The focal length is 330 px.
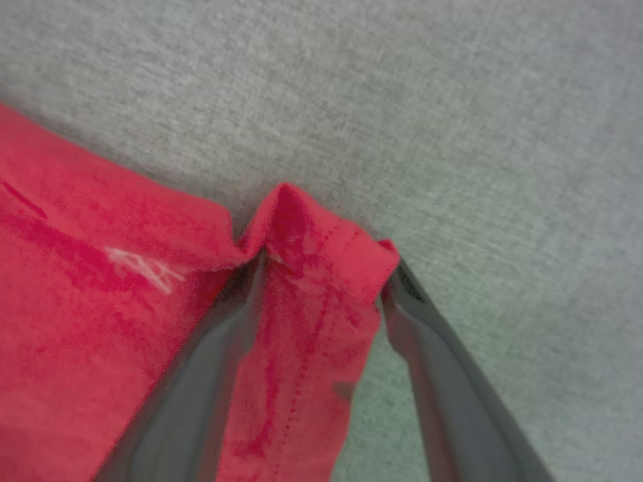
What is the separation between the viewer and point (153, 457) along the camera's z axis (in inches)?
2.10

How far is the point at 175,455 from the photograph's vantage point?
56 mm

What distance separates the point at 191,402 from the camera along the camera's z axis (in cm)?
6.1

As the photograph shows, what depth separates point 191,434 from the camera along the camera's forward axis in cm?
5.9
